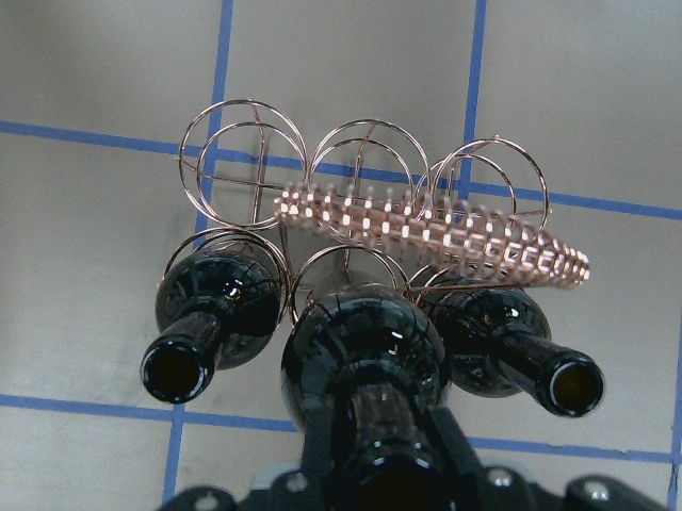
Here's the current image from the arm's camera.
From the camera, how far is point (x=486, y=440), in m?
0.460m

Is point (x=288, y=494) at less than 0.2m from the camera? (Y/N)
Y

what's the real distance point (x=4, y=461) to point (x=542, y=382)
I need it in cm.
45.5cm

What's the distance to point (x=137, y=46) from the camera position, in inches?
17.4in

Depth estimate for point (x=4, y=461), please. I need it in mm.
424mm

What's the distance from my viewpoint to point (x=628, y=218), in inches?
18.8in

